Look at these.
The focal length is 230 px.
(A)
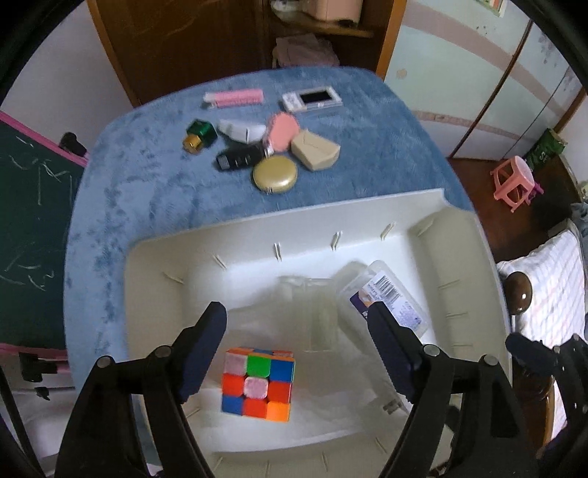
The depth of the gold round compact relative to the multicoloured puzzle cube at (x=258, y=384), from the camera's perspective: farther.
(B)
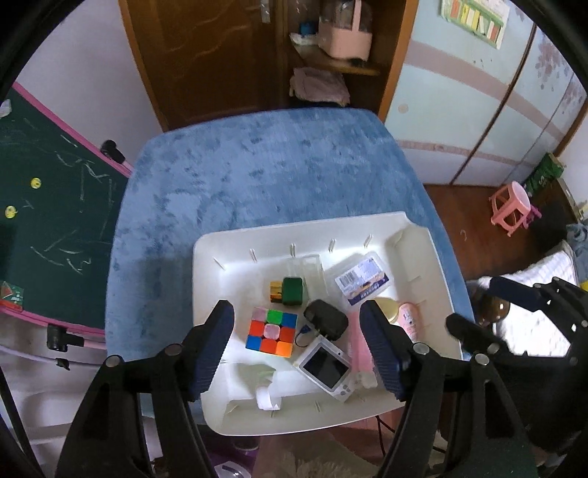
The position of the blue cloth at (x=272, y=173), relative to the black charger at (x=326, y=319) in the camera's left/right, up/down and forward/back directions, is 8 centimetres to the left, 23 centimetres up and 14 centimetres forward.
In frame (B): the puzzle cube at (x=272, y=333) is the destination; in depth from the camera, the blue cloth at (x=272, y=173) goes closer
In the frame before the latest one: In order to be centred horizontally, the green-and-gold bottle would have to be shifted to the right.
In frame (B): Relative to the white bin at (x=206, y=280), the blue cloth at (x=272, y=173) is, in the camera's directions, 7 centimetres to the right, 18 centimetres up and 14 centimetres forward.
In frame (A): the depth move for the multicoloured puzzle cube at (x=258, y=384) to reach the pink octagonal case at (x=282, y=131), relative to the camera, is farther
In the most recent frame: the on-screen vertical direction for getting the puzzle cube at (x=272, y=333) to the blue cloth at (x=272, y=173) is up
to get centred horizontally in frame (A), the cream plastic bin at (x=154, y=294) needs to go right.
